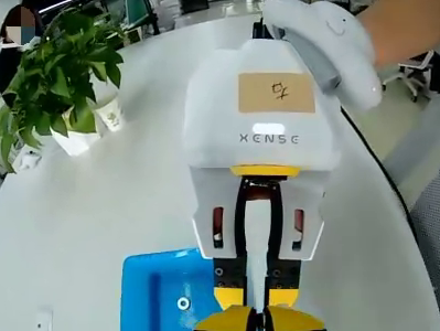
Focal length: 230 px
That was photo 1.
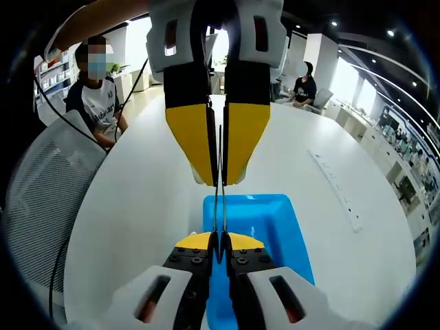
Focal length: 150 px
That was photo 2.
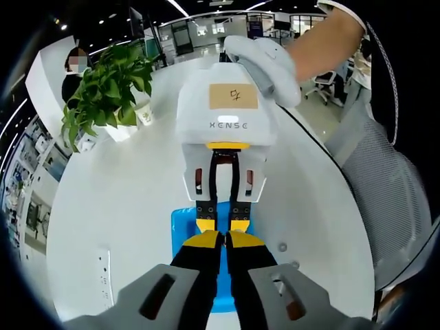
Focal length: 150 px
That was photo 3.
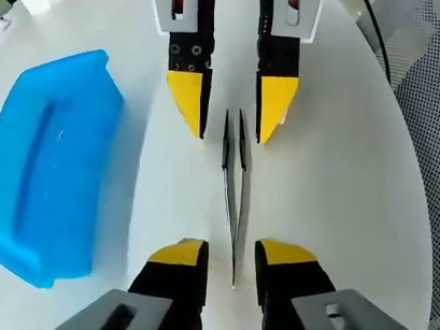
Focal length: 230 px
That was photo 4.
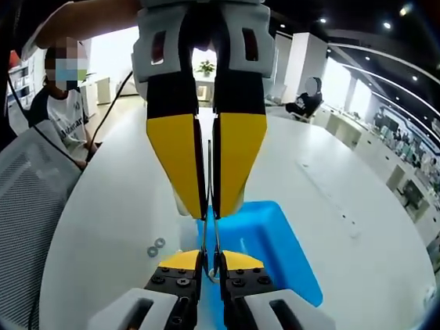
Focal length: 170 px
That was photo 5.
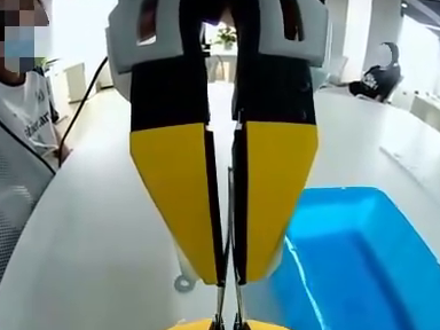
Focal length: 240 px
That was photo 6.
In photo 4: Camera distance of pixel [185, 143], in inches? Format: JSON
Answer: {"result_in": 6}
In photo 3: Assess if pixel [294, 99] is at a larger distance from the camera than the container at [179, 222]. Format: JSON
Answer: {"result": false}
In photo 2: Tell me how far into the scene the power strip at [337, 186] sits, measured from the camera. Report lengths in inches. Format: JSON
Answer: {"result_in": 12}
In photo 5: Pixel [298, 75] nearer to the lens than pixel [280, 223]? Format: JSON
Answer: {"result": false}
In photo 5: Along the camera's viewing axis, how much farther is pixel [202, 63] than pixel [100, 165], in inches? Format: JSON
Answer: {"result_in": 97}
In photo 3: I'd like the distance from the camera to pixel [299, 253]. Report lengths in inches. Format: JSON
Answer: {"result_in": 7}
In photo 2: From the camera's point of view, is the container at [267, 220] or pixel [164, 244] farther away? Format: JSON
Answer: {"result": "container at [267, 220]"}
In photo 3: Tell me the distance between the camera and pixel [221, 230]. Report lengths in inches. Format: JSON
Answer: {"result_in": 9}
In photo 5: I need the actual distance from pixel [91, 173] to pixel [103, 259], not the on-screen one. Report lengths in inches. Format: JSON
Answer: {"result_in": 8}
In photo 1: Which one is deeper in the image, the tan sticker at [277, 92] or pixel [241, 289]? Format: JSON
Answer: {"result": "pixel [241, 289]"}
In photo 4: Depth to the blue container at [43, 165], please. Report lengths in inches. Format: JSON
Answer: {"result_in": 6}
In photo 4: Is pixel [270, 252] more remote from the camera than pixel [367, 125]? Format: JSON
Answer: {"result": false}
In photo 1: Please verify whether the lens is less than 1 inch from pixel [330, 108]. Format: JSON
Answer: {"result": false}
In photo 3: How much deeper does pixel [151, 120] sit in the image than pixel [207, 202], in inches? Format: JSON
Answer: {"result_in": 13}
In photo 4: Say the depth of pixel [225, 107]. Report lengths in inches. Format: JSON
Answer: {"result_in": 7}
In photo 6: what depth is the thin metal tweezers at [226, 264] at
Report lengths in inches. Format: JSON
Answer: {"result_in": 3}
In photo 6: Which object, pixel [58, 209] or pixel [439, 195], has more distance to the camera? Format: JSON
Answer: {"result": "pixel [439, 195]"}
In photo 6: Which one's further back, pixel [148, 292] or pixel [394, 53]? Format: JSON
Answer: {"result": "pixel [394, 53]"}
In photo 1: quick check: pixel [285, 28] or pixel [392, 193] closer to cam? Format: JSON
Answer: {"result": "pixel [285, 28]"}
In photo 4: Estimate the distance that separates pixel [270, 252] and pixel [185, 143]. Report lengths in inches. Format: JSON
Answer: {"result_in": 4}
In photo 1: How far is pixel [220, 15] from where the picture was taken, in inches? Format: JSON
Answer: {"result_in": 147}
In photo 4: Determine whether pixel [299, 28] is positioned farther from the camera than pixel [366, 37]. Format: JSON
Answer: {"result": false}
